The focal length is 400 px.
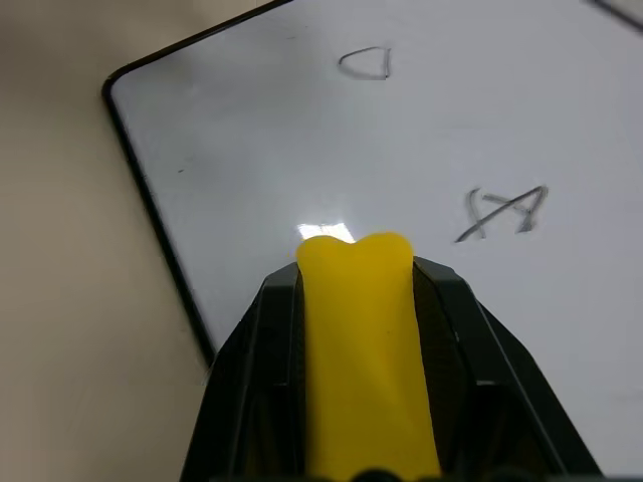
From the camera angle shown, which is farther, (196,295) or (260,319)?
(196,295)

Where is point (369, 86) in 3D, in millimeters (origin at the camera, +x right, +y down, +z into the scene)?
(23, -67, 172)

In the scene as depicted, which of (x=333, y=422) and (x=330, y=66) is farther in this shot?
(x=330, y=66)

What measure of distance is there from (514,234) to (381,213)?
0.165 feet

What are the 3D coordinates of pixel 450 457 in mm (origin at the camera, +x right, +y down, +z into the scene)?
(23, 37, 67)

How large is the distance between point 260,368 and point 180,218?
100mm

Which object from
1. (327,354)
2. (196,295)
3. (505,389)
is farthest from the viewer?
(196,295)

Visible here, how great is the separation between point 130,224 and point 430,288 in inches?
4.44

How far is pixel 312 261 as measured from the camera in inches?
3.84

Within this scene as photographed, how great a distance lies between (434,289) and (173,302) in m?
0.091

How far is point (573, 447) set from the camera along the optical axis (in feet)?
0.180

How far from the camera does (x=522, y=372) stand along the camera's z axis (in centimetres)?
6.3

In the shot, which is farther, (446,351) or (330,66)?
(330,66)

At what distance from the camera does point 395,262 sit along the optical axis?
9.7 centimetres

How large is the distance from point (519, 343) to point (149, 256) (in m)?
0.120

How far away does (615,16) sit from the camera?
0.590 feet

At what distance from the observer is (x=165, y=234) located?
0.147m

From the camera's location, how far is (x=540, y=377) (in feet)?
0.206

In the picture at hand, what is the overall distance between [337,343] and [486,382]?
0.033m

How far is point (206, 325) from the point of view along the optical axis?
13.5 cm

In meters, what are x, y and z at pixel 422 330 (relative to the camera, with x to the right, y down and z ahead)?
(0.023, 0.019, 0.085)

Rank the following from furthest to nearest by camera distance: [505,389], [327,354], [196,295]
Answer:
1. [196,295]
2. [327,354]
3. [505,389]

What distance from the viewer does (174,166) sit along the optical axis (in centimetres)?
15.6
